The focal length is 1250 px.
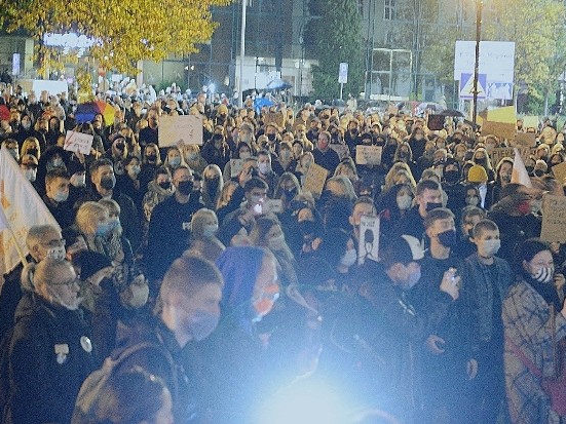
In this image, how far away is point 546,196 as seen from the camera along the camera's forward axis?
33.0ft

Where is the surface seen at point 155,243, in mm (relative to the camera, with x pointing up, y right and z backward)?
(-278, -1111, -10921)

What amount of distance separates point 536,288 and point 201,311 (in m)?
2.97

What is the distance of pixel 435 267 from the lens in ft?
26.4

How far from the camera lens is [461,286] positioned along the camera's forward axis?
26.1ft

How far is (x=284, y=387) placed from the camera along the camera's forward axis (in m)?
6.15

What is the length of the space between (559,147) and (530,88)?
37692 mm

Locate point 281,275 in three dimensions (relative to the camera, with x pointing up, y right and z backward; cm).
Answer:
(-39, -1, -767)

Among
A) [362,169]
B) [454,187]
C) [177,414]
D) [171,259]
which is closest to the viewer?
[177,414]

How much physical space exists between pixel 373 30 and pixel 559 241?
5882 centimetres

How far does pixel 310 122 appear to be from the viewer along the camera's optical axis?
83.3ft

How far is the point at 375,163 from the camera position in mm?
17137

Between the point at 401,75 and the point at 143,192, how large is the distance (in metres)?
55.8

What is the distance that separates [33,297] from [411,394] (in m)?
2.58

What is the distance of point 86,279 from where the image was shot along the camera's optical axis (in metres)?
7.79

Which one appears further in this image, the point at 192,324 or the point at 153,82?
the point at 153,82

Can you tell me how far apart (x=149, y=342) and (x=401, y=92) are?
6430cm

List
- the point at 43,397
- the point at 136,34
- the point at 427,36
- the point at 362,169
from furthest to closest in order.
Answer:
the point at 427,36, the point at 136,34, the point at 362,169, the point at 43,397

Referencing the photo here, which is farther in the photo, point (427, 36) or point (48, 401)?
point (427, 36)

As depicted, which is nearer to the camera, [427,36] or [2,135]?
[2,135]

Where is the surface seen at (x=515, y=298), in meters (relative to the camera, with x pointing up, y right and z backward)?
(-0.53, 1.44, -7.77)

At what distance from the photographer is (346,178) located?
12.0m

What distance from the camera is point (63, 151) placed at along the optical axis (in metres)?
14.1
